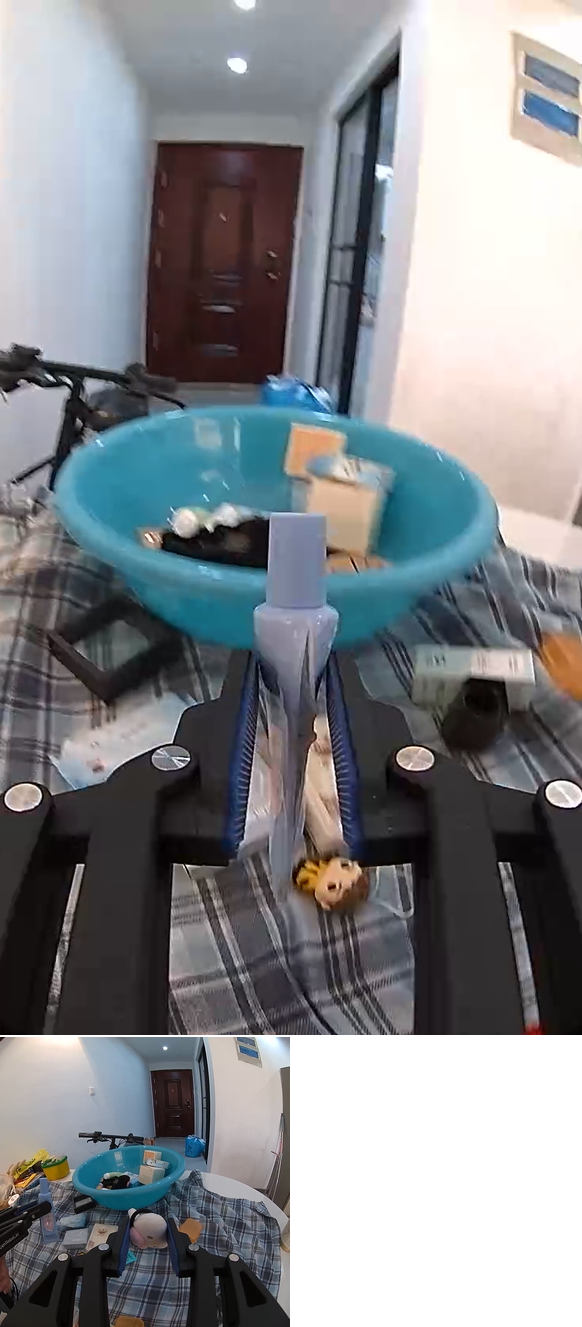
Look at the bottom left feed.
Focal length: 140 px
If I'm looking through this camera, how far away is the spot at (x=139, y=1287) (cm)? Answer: Depth: 18.1 centimeters.
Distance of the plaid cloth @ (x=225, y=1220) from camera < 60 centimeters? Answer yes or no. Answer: Yes.
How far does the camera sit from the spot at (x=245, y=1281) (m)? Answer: The camera is 0.042 meters from the spot at (x=245, y=1281).
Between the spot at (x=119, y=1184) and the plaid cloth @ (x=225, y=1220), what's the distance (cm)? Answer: I get 31.8 centimeters.
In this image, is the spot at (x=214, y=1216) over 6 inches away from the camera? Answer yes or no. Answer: Yes.
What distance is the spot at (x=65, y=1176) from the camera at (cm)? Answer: 60.2 centimeters.
